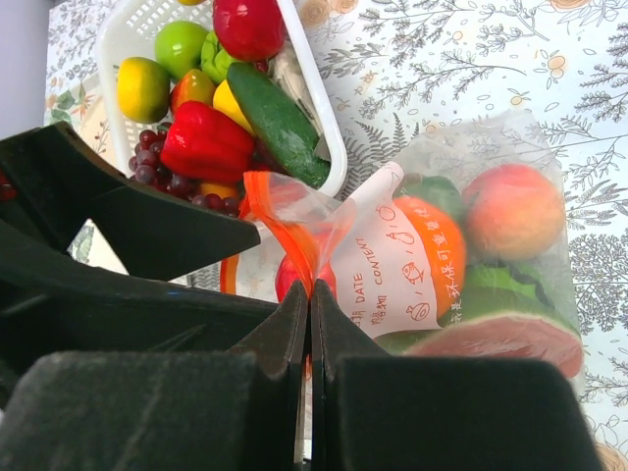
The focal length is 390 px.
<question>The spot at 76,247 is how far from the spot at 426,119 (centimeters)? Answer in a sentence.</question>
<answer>The vector from the spot at 426,119 to the spot at 76,247 has a length of 59.7 centimeters.</answer>
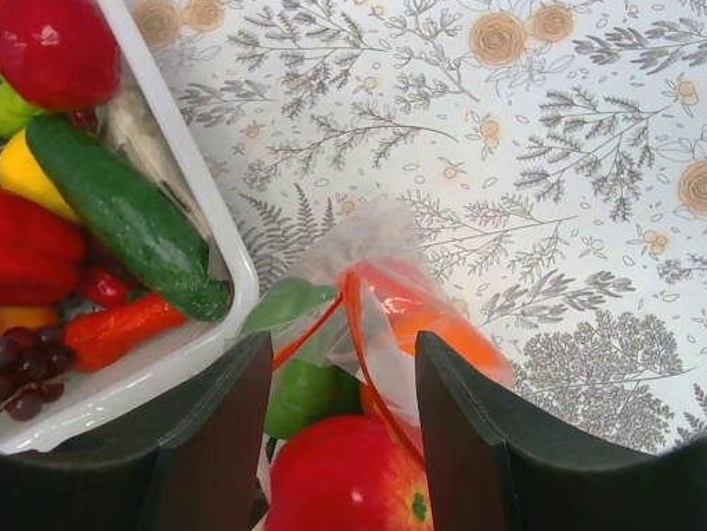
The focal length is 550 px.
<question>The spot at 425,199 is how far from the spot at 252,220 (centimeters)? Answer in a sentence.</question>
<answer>The vector from the spot at 252,220 to the spot at 425,199 has a length of 13.0 centimeters.</answer>
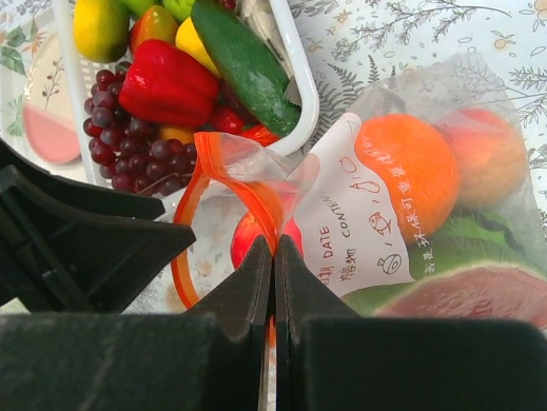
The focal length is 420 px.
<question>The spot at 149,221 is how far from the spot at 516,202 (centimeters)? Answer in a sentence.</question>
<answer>The vector from the spot at 516,202 to the spot at 149,221 has a length of 28.0 centimeters.</answer>
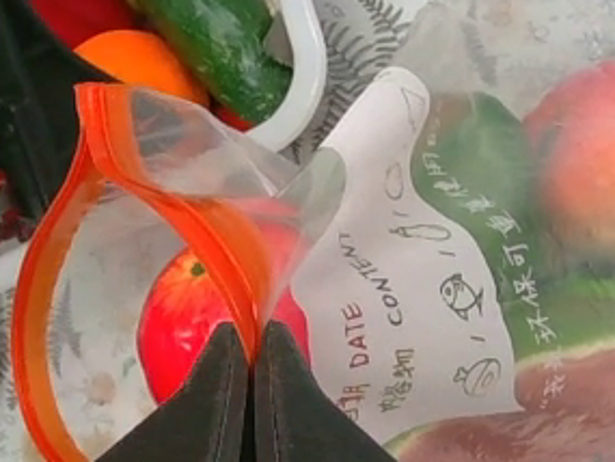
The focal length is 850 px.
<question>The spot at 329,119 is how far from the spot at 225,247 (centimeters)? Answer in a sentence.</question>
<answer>The vector from the spot at 225,247 to the spot at 329,119 has a length of 32.4 centimeters.</answer>
